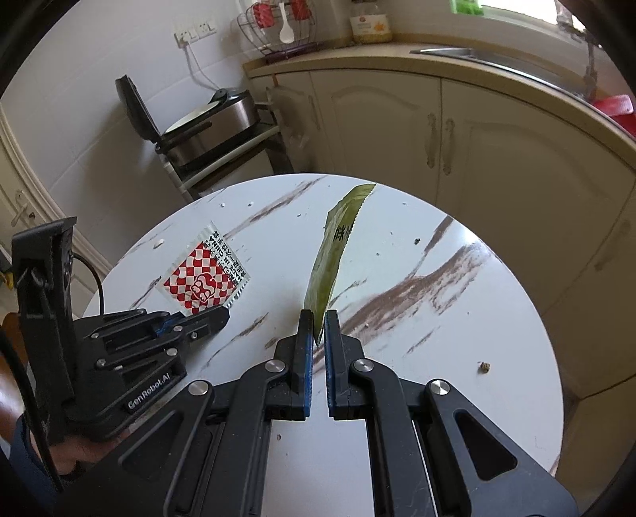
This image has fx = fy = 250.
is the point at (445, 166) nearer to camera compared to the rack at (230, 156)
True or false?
true
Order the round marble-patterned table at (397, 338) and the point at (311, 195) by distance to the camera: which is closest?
The round marble-patterned table at (397, 338), I think.
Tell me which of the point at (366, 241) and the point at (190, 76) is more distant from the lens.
Farther: the point at (190, 76)
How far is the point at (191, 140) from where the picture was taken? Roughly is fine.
The depth is 68 cm.
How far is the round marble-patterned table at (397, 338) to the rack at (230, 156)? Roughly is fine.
~82 cm
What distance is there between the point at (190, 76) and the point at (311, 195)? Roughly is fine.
Around 101 cm, point to point.
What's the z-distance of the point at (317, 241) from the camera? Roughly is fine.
Around 23 cm.
